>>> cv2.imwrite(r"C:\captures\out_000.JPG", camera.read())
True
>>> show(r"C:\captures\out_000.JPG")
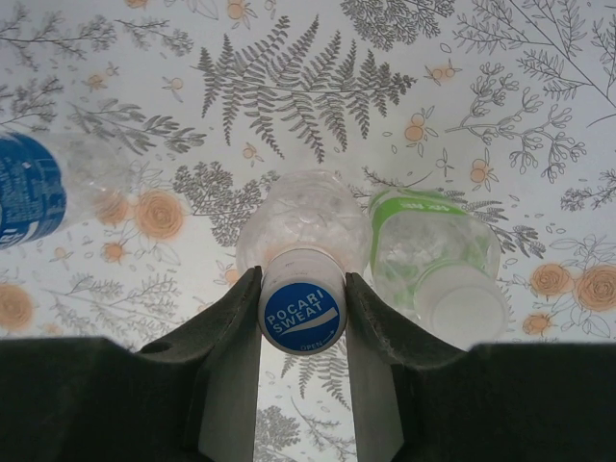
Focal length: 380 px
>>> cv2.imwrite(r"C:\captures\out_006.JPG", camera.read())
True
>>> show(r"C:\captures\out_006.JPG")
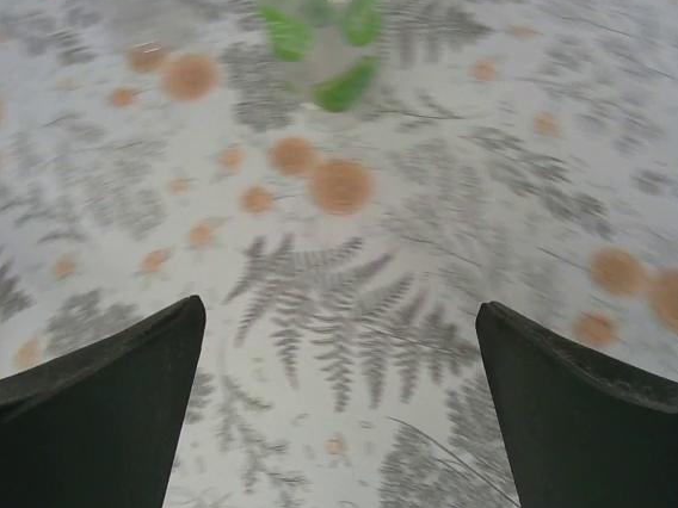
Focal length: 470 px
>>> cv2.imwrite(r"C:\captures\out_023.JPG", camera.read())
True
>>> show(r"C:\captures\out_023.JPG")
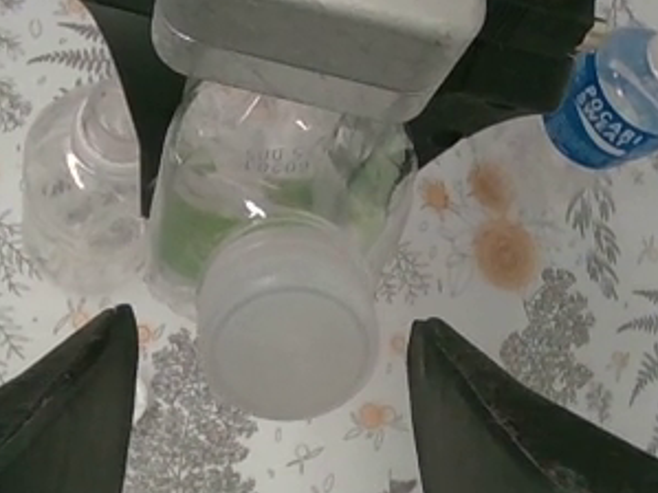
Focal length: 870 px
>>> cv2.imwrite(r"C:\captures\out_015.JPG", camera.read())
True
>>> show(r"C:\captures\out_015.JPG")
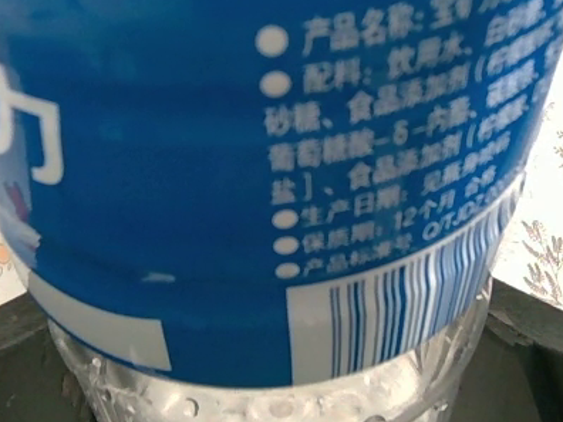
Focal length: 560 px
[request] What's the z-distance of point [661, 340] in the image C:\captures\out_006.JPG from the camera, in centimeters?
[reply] 26.2 cm
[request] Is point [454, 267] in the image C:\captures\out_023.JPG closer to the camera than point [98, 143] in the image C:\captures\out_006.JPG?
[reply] No
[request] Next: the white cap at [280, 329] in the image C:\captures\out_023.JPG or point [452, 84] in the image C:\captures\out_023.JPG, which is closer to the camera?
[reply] The white cap at [280, 329] in the image C:\captures\out_023.JPG
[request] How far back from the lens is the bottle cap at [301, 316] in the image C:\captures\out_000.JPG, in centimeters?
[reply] 12.2 cm
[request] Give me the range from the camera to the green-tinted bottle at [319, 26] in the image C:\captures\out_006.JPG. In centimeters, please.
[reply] 29.2 cm
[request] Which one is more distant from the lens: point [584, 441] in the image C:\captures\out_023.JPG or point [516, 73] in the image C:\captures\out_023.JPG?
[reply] Point [516, 73] in the image C:\captures\out_023.JPG
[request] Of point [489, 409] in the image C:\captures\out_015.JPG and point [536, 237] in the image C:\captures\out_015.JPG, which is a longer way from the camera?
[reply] Point [536, 237] in the image C:\captures\out_015.JPG
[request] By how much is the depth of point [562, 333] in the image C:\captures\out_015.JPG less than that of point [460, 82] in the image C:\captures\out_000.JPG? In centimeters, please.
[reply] 19.7 cm
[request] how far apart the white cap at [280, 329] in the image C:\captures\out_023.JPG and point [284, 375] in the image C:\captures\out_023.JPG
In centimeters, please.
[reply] 1.0 cm
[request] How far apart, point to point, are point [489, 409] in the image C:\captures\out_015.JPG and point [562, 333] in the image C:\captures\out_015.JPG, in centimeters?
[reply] 1.5 cm
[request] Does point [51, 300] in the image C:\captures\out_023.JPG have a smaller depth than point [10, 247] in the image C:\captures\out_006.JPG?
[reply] No
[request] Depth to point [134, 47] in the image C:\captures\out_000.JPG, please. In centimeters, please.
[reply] 27.9 cm
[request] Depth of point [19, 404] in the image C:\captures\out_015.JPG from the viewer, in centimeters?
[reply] 6.5 cm
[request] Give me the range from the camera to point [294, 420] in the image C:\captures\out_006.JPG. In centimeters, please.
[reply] 26.9 cm
